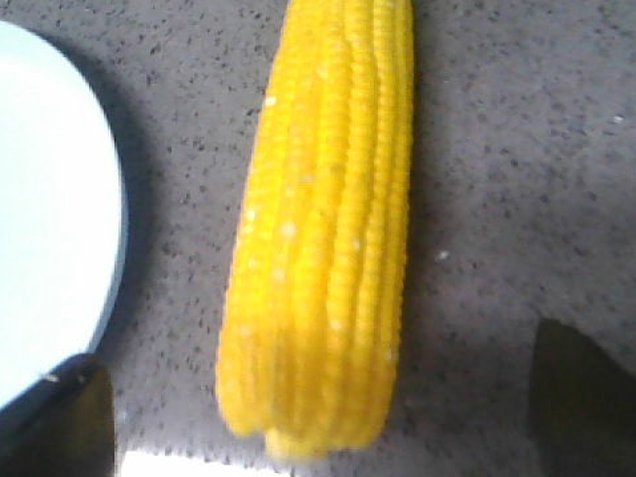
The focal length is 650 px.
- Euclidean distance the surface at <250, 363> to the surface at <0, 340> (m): 0.116
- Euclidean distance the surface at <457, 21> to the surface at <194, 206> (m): 0.116
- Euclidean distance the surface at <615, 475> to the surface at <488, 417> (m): 0.112
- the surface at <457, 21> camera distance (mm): 236
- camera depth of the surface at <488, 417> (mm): 201
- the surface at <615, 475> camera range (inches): 3.6
